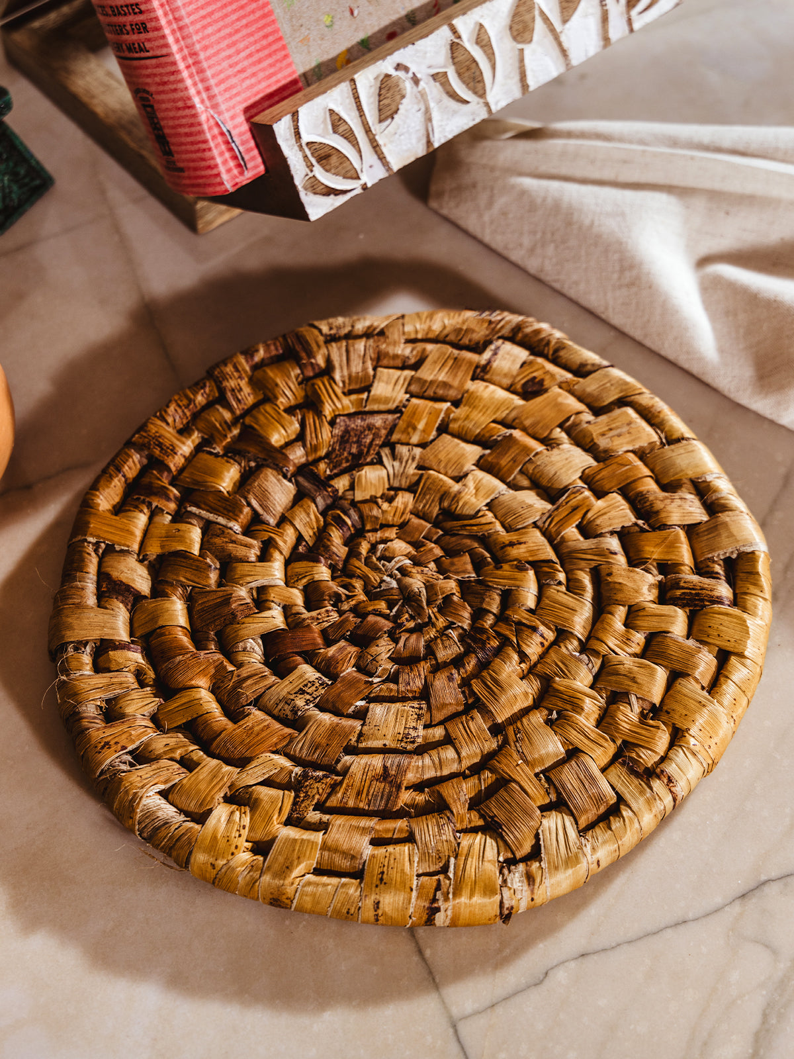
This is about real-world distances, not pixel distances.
how far between point column 617, row 243 and point column 253, row 560
Roughly is fine. Say it as you would aloud.
twenty-six centimetres
depth from camera for the woven trivet at column 410, row 619
Roughly is fine. Say it as you would aloud.
fifty-three centimetres
depth check: point column 327, row 244 beyond point column 429, row 603? Write 1 for yes and 0 for no.
1
Give me the range from the camera to point column 617, row 243. Roughly is fine. Say it as you would aloud.
sixty-six centimetres
What's the depth of point column 253, row 560 in this frame? Roughly is fine. Say it as you would aloud.
fifty-five centimetres
